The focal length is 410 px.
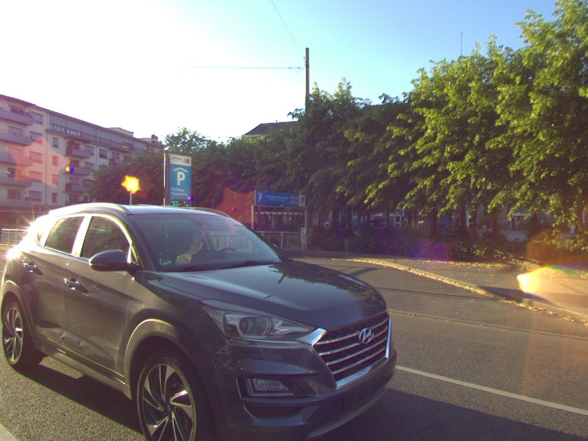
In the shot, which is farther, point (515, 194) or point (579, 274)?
point (515, 194)

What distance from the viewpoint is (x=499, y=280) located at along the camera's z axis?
35.8 ft

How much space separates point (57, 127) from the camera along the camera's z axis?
62.6 metres

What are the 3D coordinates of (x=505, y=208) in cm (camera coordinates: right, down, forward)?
(729, -41, 1451)

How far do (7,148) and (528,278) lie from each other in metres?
63.4

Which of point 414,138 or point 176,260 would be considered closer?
point 176,260

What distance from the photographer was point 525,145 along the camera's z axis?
42.4 ft

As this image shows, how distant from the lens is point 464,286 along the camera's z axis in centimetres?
1049

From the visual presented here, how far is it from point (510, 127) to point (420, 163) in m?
3.49

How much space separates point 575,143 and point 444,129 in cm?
421

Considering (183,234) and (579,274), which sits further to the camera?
(579,274)

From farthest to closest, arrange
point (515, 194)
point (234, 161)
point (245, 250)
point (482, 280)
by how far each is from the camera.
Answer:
point (234, 161) > point (515, 194) > point (482, 280) > point (245, 250)

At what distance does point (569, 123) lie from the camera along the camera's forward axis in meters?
11.6

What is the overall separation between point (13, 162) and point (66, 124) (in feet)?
41.8

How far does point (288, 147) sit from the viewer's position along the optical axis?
24.8m

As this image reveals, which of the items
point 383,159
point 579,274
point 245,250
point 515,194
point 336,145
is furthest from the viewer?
point 336,145

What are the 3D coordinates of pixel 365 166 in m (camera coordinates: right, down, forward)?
(3.19, -2.35, 18.55)

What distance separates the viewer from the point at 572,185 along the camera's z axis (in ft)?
39.5

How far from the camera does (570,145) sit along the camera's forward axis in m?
11.7

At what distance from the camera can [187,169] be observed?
51.4 ft

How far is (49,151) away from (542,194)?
219 ft

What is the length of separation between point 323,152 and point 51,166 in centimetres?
5578

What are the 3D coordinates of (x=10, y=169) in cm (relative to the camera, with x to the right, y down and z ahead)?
(-3889, -677, 5486)
